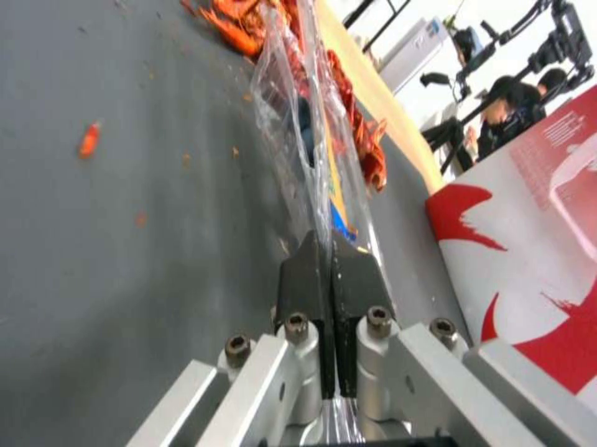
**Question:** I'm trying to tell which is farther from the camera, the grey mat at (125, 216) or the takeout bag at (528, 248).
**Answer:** the takeout bag

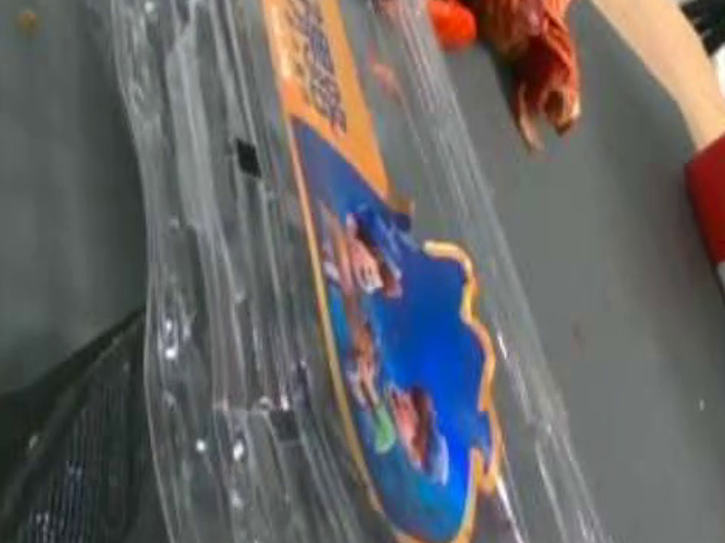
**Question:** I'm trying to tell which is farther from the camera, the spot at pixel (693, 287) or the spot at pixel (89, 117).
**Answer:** the spot at pixel (693, 287)

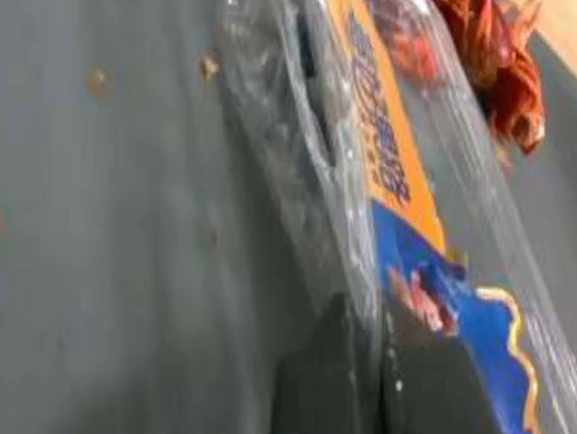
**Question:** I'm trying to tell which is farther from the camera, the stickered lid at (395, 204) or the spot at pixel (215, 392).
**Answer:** the stickered lid at (395, 204)

